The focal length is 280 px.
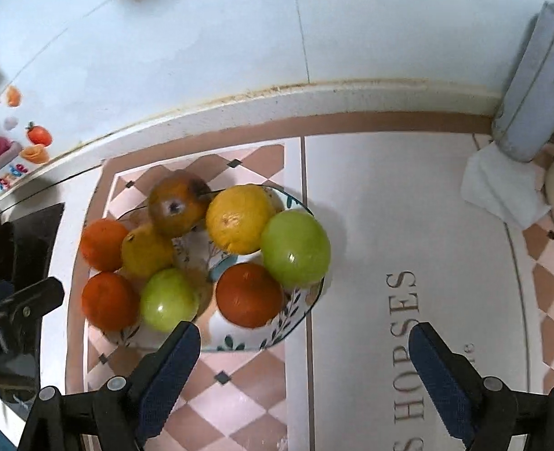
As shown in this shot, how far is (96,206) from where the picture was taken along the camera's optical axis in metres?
0.361

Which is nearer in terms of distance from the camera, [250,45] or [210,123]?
[250,45]

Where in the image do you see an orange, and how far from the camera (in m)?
(249, 294), 0.198 m

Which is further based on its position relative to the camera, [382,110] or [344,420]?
[382,110]

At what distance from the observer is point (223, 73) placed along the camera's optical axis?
0.946 feet

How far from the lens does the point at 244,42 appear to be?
251 mm

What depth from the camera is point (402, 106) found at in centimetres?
30.9

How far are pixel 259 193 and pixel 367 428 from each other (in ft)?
0.740

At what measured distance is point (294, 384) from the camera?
21.5 centimetres

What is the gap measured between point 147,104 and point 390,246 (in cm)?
34.3

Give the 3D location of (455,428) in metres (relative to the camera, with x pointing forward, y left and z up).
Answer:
(0.055, -0.053, -0.061)

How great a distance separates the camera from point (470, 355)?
0.614 ft

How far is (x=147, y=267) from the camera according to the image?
241 millimetres

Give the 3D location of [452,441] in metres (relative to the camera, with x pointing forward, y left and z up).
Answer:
(0.156, -0.153, -0.192)

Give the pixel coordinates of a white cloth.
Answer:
[505, 188]

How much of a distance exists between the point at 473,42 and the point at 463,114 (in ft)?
0.374

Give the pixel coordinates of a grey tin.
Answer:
(546, 80)

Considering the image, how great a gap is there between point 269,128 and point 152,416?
0.332 meters

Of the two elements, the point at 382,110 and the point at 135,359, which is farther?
the point at 382,110

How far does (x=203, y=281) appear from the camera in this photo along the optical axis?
0.872 feet
